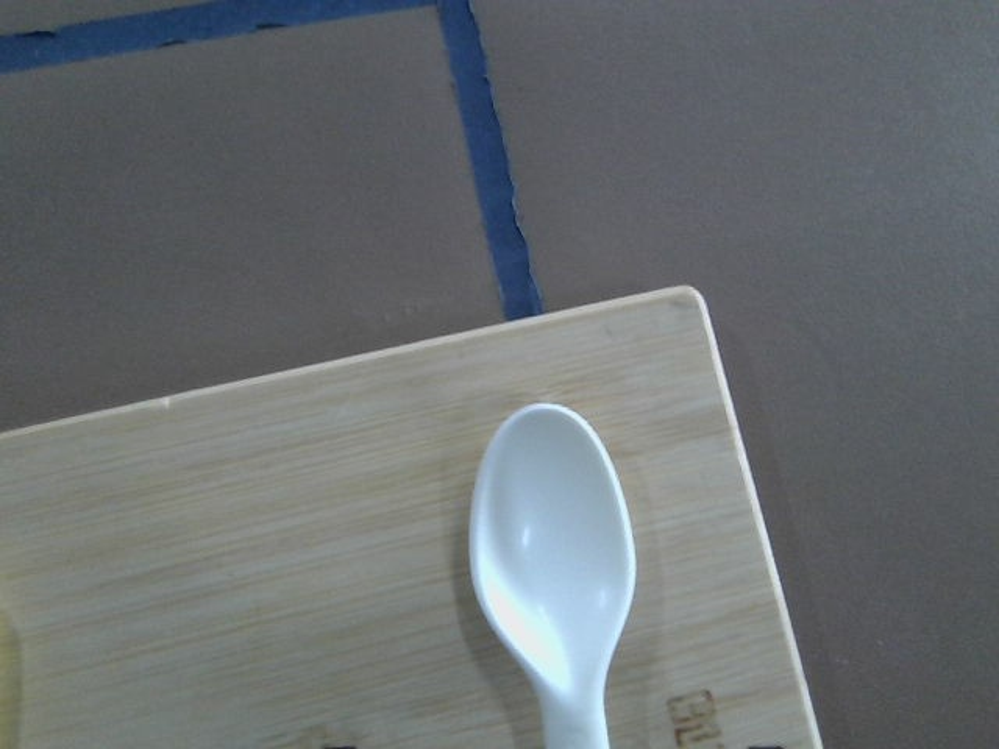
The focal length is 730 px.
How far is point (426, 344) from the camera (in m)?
0.172
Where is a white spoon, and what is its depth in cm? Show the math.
Location: (550, 529)
Endpoints: (472, 576), (634, 576)
Apparent size = 634 - 472 = 162 px
Actual size ≈ 3.5 cm
Depth = focal length · actual size / apparent size = 730 · 3.5 / 162 = 15.8 cm
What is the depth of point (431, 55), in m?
0.188
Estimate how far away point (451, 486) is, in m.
0.166
